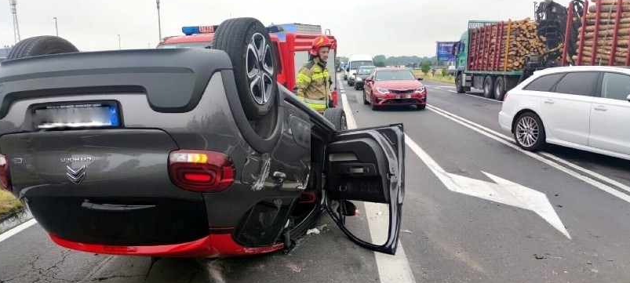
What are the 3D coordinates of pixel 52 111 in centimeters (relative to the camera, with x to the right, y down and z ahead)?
(-136, -15, 232)

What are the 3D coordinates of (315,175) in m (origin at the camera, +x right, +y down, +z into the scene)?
(0.00, 0.29, 3.94)

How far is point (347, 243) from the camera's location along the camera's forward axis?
13.0 ft

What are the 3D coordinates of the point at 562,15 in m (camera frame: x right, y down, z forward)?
(9.05, -4.61, 16.52)

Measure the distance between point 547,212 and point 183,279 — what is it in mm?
3708

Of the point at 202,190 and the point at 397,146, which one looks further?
the point at 397,146

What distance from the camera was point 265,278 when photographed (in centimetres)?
333

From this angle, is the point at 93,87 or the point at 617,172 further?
the point at 617,172

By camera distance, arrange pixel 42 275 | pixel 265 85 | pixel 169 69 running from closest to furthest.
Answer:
pixel 169 69 < pixel 265 85 < pixel 42 275

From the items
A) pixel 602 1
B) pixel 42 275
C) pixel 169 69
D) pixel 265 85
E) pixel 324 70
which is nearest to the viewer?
pixel 169 69

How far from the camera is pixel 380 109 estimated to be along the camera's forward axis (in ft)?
50.6

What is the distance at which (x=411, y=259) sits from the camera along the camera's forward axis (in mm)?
3644

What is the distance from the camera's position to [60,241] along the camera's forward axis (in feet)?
8.98

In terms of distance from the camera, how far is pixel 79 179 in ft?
7.66

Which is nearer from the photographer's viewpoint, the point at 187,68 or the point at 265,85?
the point at 187,68

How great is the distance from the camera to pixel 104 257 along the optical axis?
3.77m

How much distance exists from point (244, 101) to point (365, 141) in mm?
1540

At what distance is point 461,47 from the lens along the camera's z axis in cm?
2330

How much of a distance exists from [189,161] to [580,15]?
1627 cm

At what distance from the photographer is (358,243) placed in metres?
3.88

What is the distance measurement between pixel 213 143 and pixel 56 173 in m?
0.86

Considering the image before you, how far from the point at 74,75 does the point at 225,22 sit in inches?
33.9

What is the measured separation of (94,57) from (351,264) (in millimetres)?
2353
